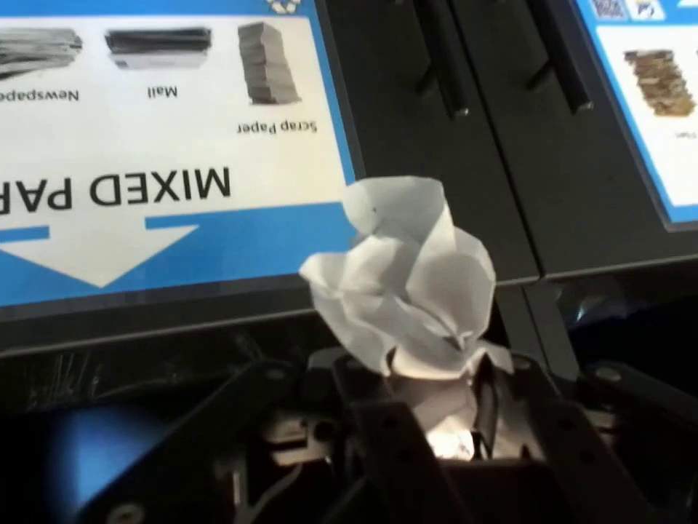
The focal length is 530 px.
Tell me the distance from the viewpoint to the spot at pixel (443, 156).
It's 32.5 cm away.
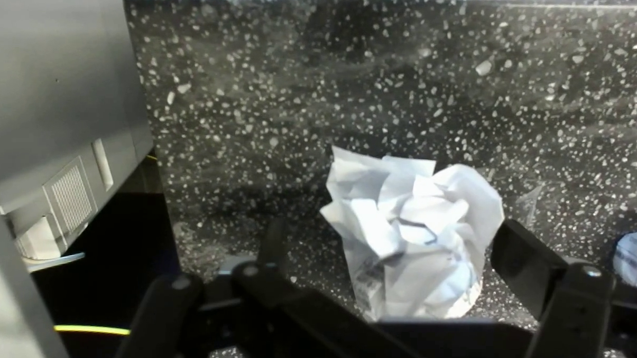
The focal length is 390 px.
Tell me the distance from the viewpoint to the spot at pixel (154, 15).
It's 12.7 cm away.
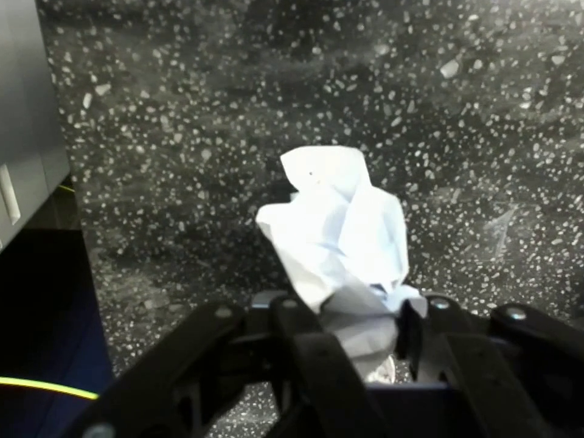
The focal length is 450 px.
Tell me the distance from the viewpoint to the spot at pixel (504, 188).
It's 16.9 cm away.
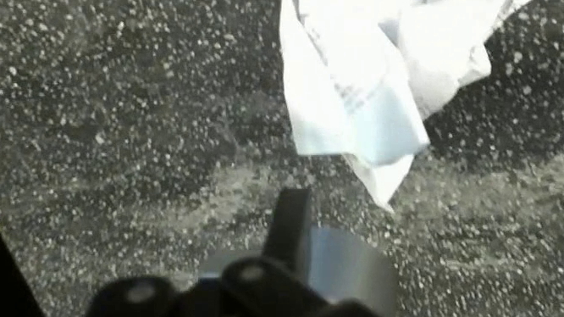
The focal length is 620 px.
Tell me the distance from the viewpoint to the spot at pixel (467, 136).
It's 29.2 cm away.
